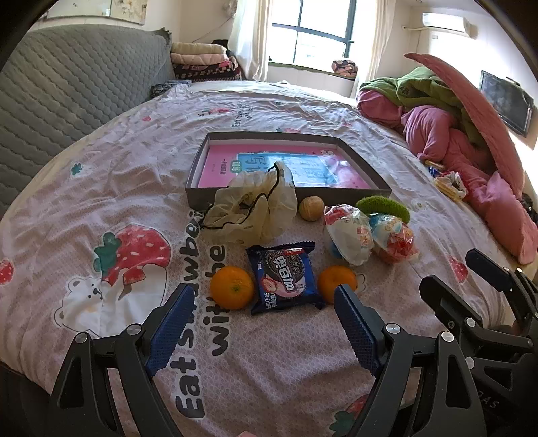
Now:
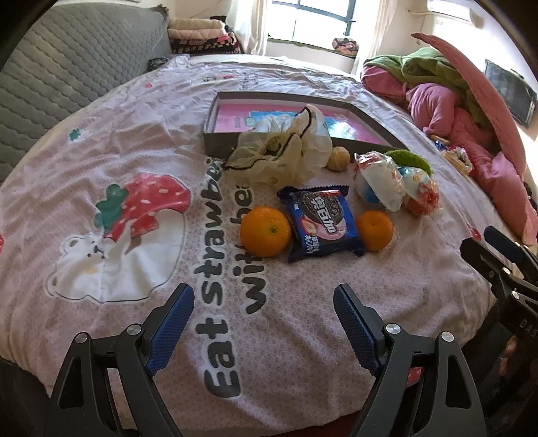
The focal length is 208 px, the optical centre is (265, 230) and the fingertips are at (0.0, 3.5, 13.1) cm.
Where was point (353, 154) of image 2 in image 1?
[325, 205]
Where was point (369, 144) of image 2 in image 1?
[346, 190]
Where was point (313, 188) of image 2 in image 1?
[278, 246]
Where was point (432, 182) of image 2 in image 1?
[405, 229]
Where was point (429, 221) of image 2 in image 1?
[404, 266]
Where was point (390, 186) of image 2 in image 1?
[354, 242]
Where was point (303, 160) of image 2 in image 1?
[271, 219]
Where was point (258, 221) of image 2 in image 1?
[223, 282]
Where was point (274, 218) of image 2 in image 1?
[237, 279]
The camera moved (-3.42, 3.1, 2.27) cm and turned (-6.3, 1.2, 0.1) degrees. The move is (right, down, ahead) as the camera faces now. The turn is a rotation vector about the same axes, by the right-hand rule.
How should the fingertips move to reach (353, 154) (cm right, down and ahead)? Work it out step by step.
Match in image 1: (325, 205)
Lens distortion: too large to triangulate
Depth ≈ 24.6 cm
Right of the camera ≈ 11.6 cm
Down from the camera ≈ -10.2 cm
From the fingertips = (right, down, depth) − fingertips = (11.6, -10.2, 24.6) − (0.0, 3.5, 13.1) = (11.6, -13.7, 11.5) cm
Would closing now pinch that exact spot? no
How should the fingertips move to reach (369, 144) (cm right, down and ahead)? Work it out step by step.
Match in image 1: (346, 190)
Lens distortion: too large to triangulate
Depth ≈ 23.8 cm
Right of the camera ≈ 14.0 cm
Down from the camera ≈ -11.6 cm
From the fingertips = (right, down, depth) − fingertips = (14.0, -11.6, 23.8) − (0.0, 3.5, 13.1) = (14.0, -15.1, 10.7) cm
Would closing now pinch that exact spot? no
